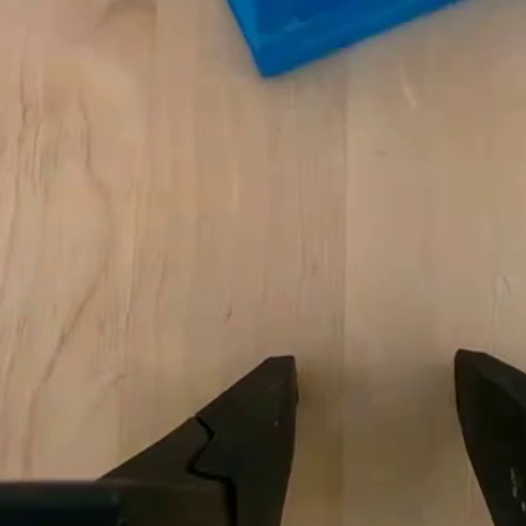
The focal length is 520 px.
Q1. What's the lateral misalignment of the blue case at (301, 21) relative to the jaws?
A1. 1.5 cm to the left, approximately.

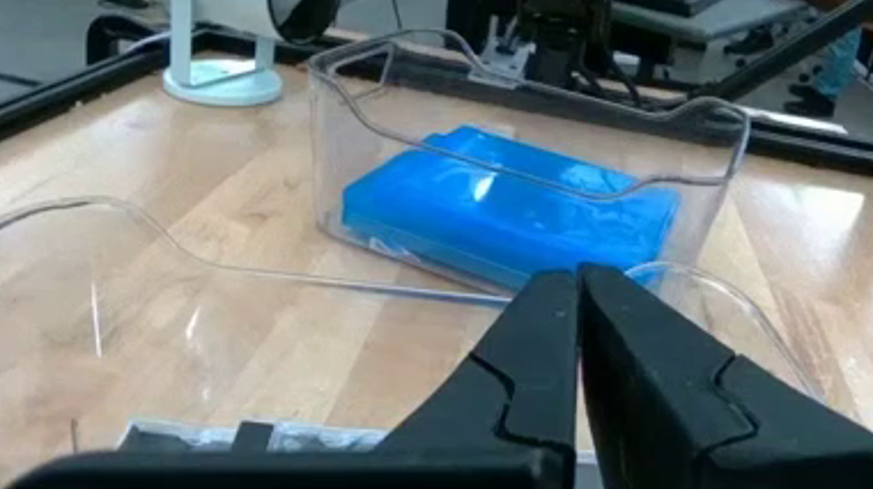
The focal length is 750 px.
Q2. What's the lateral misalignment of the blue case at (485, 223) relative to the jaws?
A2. 2.0 cm to the left, approximately.

